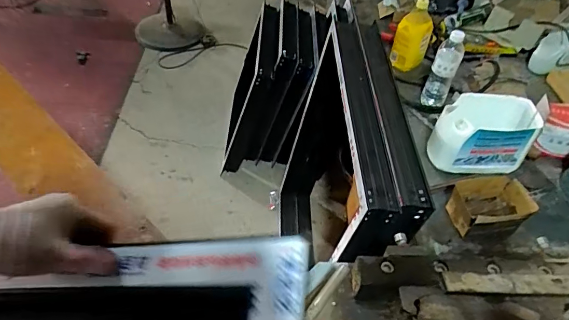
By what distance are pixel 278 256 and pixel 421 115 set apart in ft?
3.00

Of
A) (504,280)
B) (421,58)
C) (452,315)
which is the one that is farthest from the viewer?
(421,58)

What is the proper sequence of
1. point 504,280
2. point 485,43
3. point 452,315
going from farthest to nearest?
point 485,43 → point 504,280 → point 452,315

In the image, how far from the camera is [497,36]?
4.510 ft

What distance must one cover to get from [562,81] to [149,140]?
6.066ft

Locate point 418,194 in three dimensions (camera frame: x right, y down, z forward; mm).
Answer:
(267, 68, 832)

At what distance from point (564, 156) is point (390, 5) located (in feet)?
2.65

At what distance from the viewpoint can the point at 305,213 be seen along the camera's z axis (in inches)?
82.60

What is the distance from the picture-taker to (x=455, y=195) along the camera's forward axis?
36.02 inches

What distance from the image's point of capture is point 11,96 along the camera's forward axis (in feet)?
2.75

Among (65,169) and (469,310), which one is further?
(65,169)

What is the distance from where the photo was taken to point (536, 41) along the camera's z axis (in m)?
1.33

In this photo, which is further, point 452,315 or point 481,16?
point 481,16

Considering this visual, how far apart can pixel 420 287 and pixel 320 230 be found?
53.20 inches

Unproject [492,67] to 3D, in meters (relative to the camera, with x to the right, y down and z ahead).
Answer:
(0.579, -0.259, 1.164)

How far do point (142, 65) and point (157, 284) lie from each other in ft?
8.42

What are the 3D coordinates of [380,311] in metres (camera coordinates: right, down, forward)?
(0.137, 0.215, 0.590)

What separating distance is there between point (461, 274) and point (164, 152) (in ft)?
6.04

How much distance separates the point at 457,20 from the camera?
1.44m

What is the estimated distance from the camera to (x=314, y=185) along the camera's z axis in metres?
2.06

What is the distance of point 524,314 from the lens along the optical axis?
55.8 cm

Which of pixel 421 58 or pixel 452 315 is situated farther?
pixel 421 58

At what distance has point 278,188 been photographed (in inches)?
80.65
